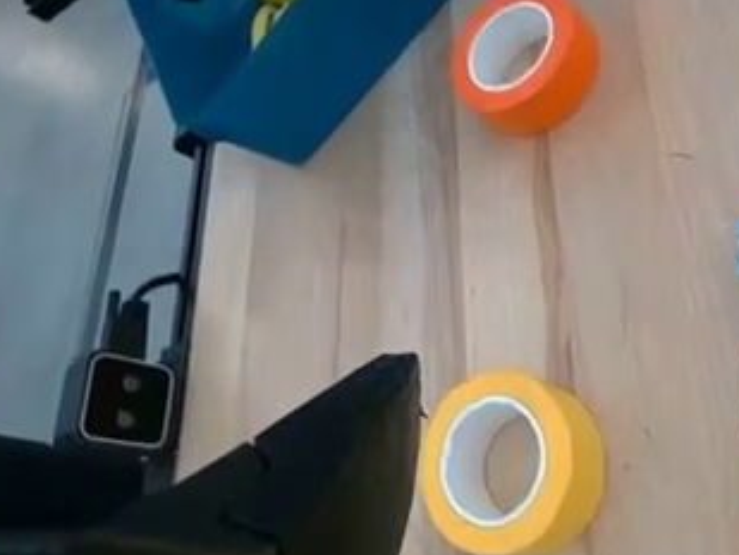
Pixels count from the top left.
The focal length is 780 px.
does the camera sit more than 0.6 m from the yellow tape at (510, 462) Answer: no
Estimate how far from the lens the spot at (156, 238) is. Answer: 2.213 m
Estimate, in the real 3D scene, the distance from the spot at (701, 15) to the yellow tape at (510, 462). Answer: 0.188 m
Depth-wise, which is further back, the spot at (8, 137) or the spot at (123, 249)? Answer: the spot at (8, 137)
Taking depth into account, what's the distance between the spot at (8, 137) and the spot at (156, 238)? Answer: 1.286 m
